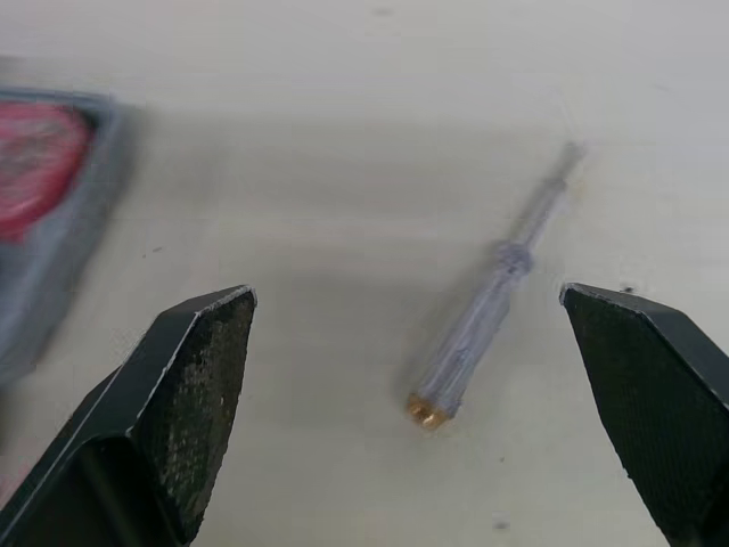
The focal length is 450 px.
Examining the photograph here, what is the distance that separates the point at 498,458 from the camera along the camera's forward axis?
0.397 ft

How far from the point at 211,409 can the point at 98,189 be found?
13.4 centimetres

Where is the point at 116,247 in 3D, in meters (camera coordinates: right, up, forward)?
(-0.094, 0.010, 0.167)

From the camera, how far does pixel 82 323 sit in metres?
0.15

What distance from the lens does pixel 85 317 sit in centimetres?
15.3

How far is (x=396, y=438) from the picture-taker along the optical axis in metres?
0.13

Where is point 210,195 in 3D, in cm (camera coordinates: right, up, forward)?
(-6.2, 3.2, 17.8)

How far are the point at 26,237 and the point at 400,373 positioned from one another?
0.470ft

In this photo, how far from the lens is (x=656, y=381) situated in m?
0.07

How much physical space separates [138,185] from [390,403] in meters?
0.13

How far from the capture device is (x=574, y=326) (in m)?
0.09

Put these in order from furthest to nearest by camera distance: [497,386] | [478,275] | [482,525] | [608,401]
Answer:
[478,275] → [497,386] → [482,525] → [608,401]

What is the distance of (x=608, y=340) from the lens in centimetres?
8.2

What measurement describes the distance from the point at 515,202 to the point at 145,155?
0.502 ft

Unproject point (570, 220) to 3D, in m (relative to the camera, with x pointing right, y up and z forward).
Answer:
(0.076, 0.020, 0.166)

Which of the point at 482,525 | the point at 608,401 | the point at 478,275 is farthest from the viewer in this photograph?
the point at 478,275

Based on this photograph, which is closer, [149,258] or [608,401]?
[608,401]

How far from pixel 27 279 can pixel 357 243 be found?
4.59 inches

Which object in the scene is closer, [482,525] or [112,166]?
[482,525]

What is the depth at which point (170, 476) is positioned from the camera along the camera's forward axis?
60mm

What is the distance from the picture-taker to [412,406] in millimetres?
136

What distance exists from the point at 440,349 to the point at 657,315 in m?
0.08

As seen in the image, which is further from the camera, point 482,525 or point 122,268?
point 122,268
